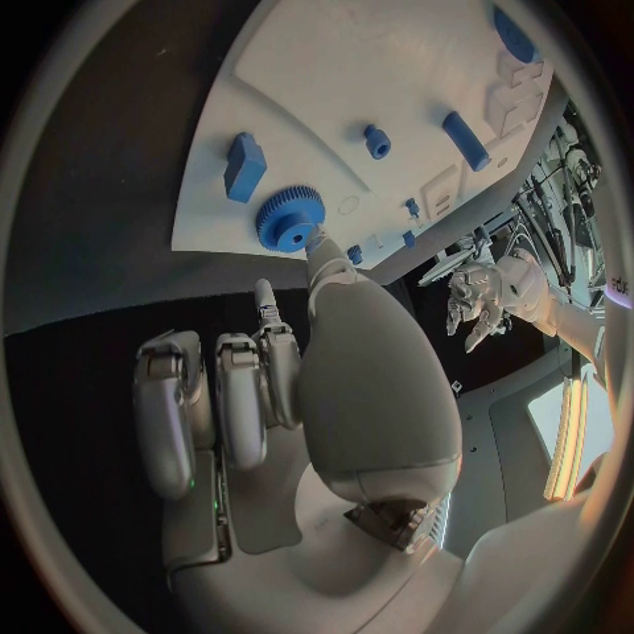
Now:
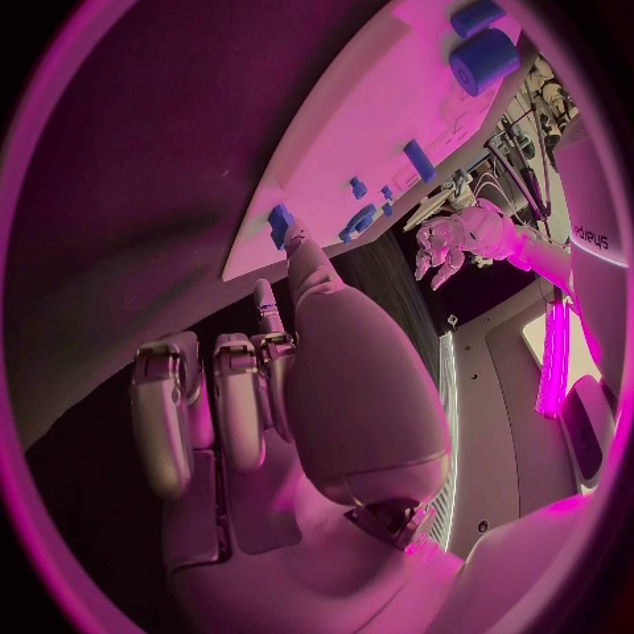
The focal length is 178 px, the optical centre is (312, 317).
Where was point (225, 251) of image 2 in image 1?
[167, 199]
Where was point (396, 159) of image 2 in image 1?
[438, 141]
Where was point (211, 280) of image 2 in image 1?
[155, 248]
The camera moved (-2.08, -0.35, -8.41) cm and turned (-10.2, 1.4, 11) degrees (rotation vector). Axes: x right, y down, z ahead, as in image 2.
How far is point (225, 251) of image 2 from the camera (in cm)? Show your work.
In image 1: (167, 199)
Lens distortion: too large to triangulate
Depth by eye: about 15.0 cm
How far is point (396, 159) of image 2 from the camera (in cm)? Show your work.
In image 1: (438, 141)
Lens distortion: too large to triangulate
Depth by eye: about 15.9 cm
